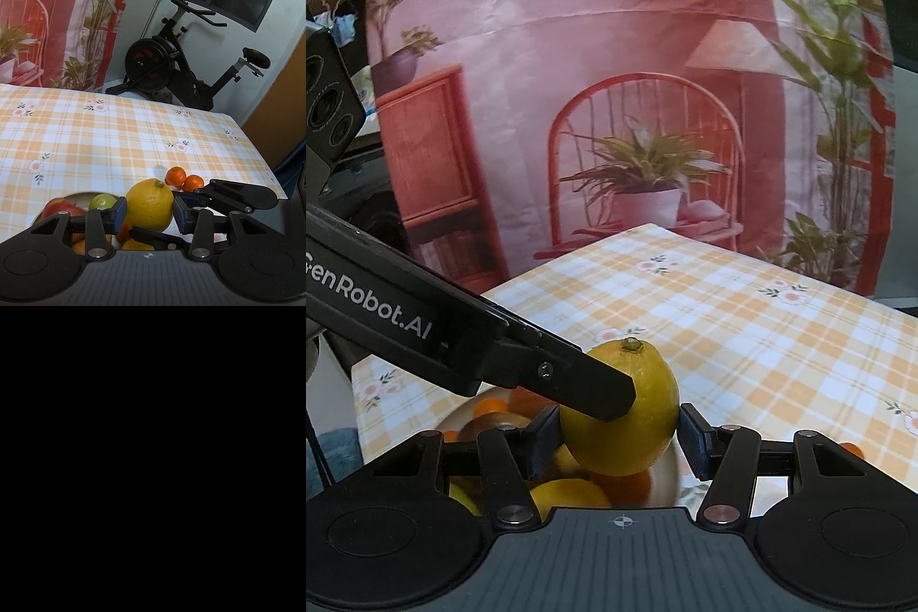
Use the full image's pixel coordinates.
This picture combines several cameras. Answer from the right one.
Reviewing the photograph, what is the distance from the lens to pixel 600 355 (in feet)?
0.427

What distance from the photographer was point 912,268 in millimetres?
1075

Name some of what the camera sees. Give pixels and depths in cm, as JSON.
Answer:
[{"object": "bowl", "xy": [673, 471], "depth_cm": 19.7}, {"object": "lemon", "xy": [636, 416], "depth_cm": 12.0}, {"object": "printed backdrop", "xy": [636, 142], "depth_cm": 64.0}]

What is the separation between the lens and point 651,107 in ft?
1.989

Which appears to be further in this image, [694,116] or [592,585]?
[694,116]

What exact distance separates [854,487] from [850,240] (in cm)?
95.4

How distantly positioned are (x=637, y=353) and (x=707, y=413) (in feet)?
0.539

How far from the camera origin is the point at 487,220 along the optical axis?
0.680 m

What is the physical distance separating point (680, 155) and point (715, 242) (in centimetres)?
21.3

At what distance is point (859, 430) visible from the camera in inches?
8.43

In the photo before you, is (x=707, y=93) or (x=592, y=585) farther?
(x=707, y=93)

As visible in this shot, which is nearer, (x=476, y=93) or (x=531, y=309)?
(x=531, y=309)

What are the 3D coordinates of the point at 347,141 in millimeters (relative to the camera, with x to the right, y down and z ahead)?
(-132, -85, 123)

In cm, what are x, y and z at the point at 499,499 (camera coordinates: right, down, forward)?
(-2.3, 3.8, 6.0)

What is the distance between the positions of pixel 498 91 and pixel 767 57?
55.2 cm

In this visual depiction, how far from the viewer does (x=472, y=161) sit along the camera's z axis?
61.4 centimetres

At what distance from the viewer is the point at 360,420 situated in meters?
0.296

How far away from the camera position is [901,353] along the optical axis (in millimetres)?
274
